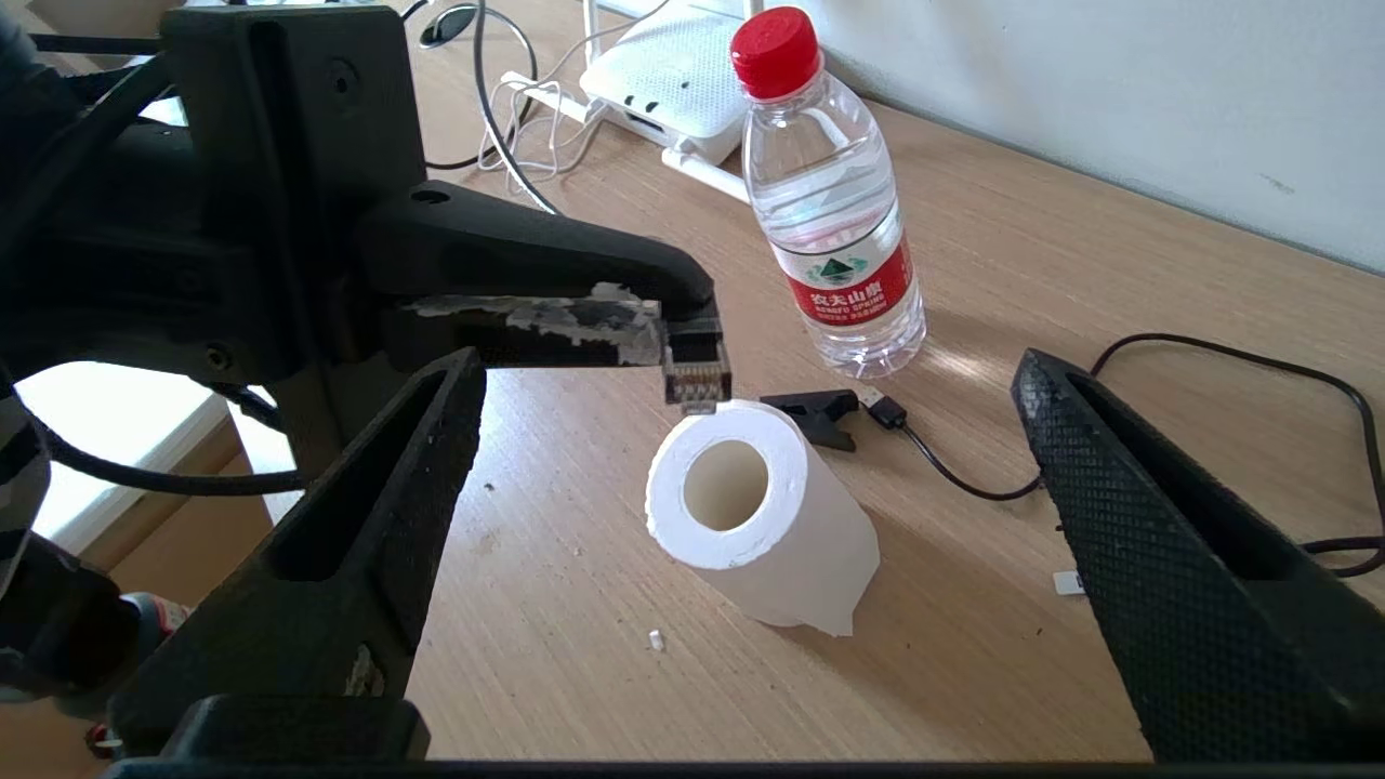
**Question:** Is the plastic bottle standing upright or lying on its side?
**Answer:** The plastic bottle is standing upright.

**Question:** Ignore everything else; how wide is the white paper roll at column 748, row 510 (m)? A rough figure will do. Leave out the unit.
**Answer:** 0.07

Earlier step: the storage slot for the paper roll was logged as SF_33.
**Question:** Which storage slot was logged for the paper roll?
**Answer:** Slot SF_33

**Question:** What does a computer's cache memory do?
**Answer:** It keeps frequently used data close to the processor so it can be reached quickly.

**Question:** Camera distance of the red cap at column 777, row 55 (m)? A rough figure will do. Leave out the unit.
**Answer:** 0.28

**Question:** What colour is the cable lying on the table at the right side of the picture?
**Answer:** The cable is black.

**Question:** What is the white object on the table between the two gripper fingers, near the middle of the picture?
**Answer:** It is a roll of white paper, like toilet paper.

